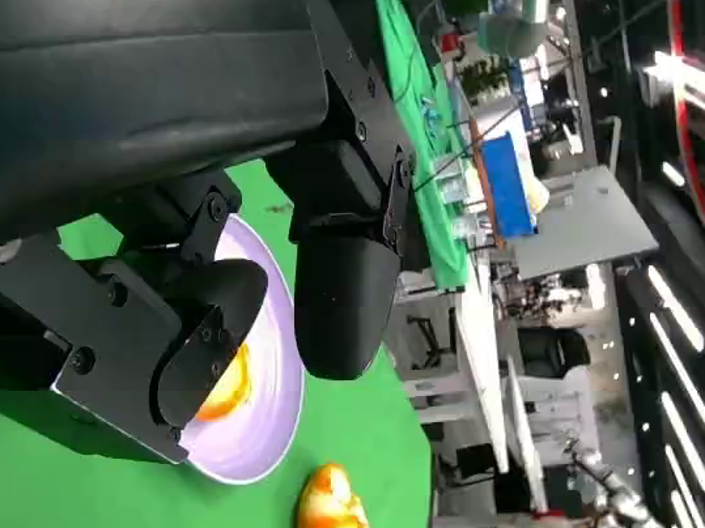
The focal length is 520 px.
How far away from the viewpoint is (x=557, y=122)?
5662 millimetres

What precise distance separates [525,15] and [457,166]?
70.7cm

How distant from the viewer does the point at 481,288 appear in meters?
1.667

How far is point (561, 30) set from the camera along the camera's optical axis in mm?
5442

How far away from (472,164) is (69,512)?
3.548ft

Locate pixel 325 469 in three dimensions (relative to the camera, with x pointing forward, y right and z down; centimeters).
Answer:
(45.3, -2.4, 18.3)

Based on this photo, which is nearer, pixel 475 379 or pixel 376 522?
pixel 376 522

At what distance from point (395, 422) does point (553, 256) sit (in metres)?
0.955

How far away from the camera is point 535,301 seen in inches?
196.44

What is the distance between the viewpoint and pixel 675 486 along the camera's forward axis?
16.432ft

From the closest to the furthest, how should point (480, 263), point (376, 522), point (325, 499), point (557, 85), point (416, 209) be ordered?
point (325, 499)
point (376, 522)
point (416, 209)
point (480, 263)
point (557, 85)

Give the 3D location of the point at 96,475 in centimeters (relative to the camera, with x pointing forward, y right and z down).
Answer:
(25.6, -13.1, 10.8)

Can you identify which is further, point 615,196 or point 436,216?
point 615,196

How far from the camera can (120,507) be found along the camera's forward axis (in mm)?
266

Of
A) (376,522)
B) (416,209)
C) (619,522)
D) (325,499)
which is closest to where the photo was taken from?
(325,499)

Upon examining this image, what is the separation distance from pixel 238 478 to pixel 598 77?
21.840 ft

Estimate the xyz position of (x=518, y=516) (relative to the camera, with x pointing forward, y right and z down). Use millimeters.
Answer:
(2645, 853, 1308)

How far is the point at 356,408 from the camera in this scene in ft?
2.022

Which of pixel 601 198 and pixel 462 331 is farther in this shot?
pixel 601 198

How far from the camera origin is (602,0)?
17.482 ft

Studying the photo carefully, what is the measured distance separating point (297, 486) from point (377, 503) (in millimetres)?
199

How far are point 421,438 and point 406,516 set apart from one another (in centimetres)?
17.9

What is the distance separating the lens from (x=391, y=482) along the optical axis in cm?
66.9
